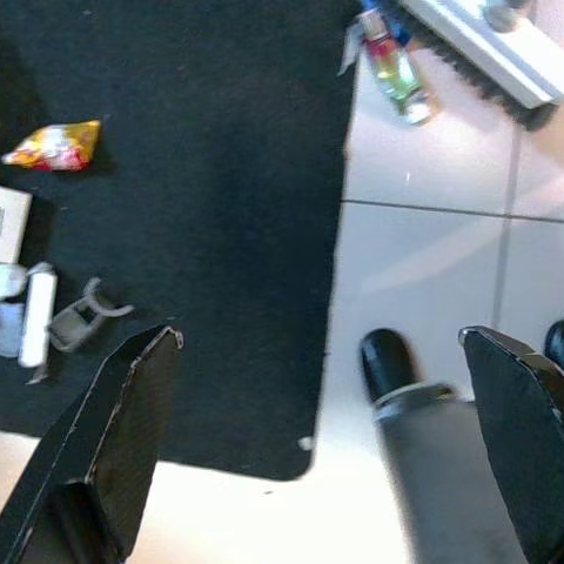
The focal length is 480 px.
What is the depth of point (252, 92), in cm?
67.9
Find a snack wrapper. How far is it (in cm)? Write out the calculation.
Position in the image: (55, 147)
Edge pixels: (48, 126), (53, 169)
Apparent size = √((53 − 48)² + (169 − 126)²) = 43 px
Physical size ≈ 6.1 cm
Distance from the camera = focal length × physical size ÷ apparent size = 480 × 6.1 ÷ 43 = 68.1 cm
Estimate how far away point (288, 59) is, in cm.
67.5
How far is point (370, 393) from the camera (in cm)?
64.2
